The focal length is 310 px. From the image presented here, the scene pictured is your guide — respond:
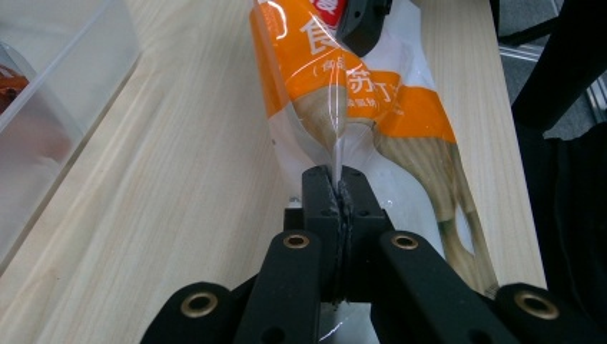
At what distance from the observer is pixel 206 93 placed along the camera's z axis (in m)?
0.20

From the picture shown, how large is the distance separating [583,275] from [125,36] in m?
0.33

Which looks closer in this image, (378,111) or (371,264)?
(371,264)

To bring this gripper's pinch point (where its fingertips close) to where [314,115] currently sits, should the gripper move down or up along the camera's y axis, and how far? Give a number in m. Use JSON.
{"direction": "up", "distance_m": 0.028}

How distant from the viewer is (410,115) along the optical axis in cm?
15.5

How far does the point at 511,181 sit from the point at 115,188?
0.747ft

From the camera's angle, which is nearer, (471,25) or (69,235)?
(69,235)

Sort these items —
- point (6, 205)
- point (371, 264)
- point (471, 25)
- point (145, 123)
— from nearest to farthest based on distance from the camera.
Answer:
point (371, 264), point (6, 205), point (145, 123), point (471, 25)

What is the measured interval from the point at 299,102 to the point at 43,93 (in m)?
0.11

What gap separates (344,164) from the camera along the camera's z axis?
11.6 cm

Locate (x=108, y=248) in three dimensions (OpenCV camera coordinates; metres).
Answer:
(-0.094, 0.037, 0.149)

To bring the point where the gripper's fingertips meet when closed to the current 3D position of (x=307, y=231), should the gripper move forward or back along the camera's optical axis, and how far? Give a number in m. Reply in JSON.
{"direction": "back", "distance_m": 0.039}

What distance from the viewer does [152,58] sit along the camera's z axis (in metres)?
0.21

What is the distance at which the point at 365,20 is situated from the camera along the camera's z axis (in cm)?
12.5

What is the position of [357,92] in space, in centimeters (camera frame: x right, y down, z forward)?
(2.2, -3.2, 12.5)

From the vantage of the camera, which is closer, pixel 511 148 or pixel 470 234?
pixel 470 234

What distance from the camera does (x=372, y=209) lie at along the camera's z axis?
83 millimetres

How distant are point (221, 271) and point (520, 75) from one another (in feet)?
4.44

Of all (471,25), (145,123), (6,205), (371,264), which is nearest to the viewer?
(371,264)

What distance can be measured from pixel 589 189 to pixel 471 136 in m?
0.12

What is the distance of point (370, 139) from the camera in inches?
5.04

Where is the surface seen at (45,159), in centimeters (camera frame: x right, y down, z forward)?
(-12.2, -0.6, 14.6)

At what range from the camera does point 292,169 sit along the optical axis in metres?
0.13

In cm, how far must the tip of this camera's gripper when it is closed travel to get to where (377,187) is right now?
2.0

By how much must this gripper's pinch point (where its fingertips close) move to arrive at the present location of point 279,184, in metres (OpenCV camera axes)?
(-0.023, -0.001, 0.060)

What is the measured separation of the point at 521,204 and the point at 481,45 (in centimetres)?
14.0

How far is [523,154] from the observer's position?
286mm
